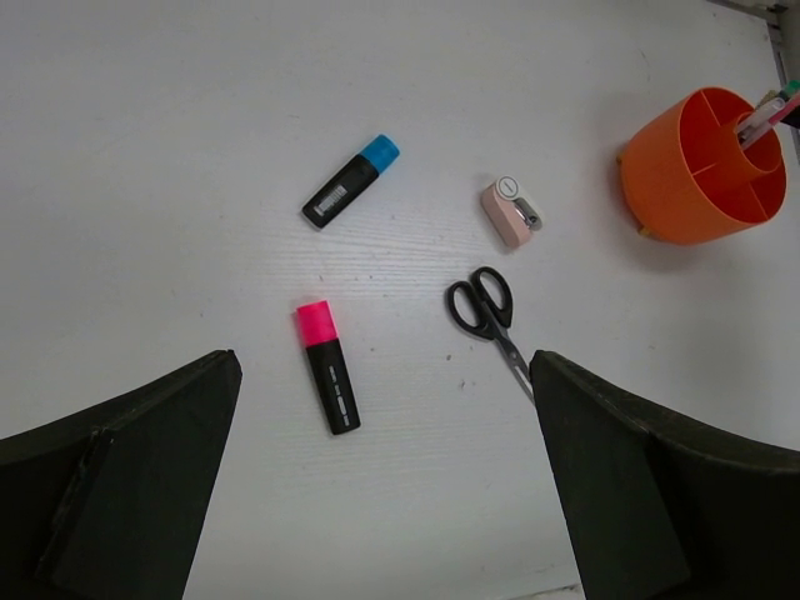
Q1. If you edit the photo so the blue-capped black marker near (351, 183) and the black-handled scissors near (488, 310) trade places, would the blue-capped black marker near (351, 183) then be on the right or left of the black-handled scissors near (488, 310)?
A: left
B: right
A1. B

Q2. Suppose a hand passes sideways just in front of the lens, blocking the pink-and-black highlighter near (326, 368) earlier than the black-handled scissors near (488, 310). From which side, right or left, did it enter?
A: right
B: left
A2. B

